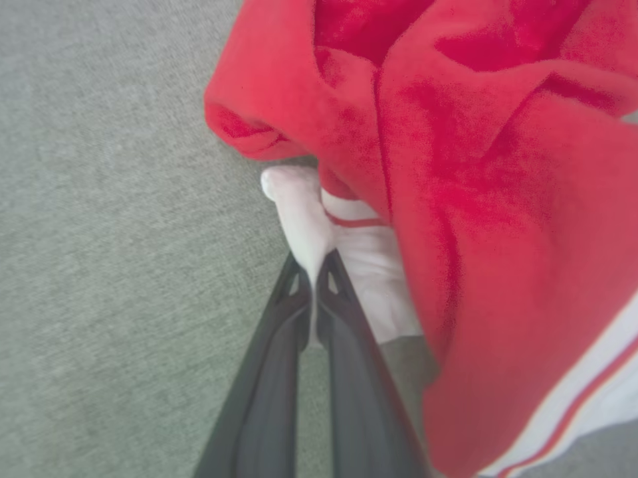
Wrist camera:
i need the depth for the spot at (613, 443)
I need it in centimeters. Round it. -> Estimated at 12cm.
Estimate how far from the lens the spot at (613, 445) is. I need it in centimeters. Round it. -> Estimated at 12cm.
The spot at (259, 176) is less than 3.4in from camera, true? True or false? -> False.
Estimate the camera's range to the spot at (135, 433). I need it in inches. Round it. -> Approximately 4in.
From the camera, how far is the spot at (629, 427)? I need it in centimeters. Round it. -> Maybe 12cm.
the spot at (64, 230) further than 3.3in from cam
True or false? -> True.
